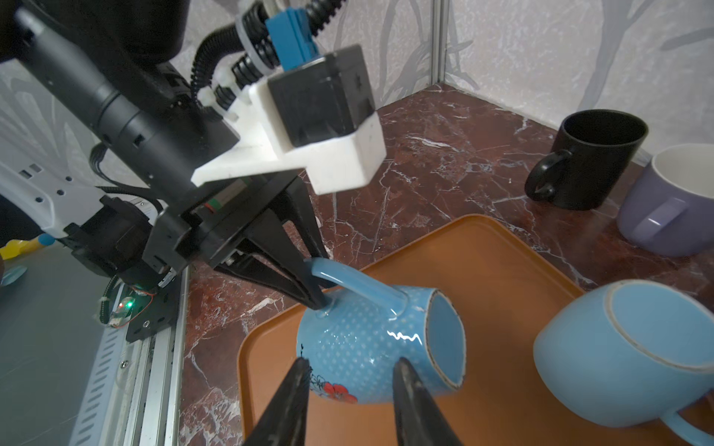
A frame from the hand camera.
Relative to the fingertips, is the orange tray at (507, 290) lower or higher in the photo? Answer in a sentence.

In the photo, the orange tray at (507, 290) appears higher than the fingertips.

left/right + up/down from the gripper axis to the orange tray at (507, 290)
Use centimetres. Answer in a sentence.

To line the gripper up with the orange tray at (507, 290) in its own frame, it should move 19.2 centimetres to the right and 11.2 centimetres down.

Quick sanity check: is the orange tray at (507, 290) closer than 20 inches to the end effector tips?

Yes.

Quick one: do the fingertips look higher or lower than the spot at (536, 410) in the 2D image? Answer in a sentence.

In the 2D image, the fingertips appear higher than the spot at (536, 410).

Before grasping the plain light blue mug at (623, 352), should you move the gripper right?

Yes.

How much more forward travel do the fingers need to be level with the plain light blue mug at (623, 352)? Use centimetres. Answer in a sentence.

Looking down the gripper's axis, the fingertips are behind the plain light blue mug at (623, 352) by 4.6 centimetres.

